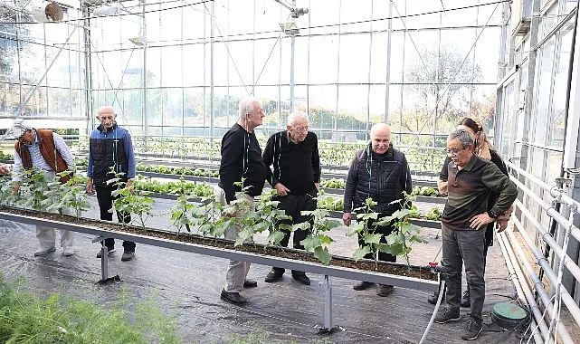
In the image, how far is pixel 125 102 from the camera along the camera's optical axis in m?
14.7

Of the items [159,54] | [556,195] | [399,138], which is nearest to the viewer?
[556,195]

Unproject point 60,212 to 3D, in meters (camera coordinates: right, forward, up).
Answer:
(-2.15, 4.18, -0.38)

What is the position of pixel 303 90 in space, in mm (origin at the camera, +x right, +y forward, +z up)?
(364, 11992, 2170)

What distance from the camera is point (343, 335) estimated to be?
275 cm

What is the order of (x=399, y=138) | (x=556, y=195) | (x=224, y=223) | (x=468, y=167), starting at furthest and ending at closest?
(x=399, y=138), (x=224, y=223), (x=468, y=167), (x=556, y=195)

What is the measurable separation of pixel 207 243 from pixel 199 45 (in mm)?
10808

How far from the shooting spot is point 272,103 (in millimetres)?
12383

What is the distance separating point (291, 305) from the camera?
10.5 ft

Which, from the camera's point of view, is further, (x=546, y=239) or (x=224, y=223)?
(x=224, y=223)

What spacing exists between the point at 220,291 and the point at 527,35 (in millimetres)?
4356

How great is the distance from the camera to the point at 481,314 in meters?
2.95

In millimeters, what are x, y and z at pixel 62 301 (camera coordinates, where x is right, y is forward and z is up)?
(-1347, 2654, -770)

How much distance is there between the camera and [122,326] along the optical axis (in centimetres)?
177

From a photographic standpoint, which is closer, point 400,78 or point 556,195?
point 556,195

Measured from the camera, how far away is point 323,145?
10773 mm

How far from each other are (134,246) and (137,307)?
2284mm

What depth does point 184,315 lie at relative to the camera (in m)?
2.99

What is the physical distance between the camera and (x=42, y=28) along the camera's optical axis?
44.7ft

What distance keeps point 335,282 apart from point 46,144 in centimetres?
303

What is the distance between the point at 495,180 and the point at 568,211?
49 cm

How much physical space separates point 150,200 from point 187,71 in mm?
10396
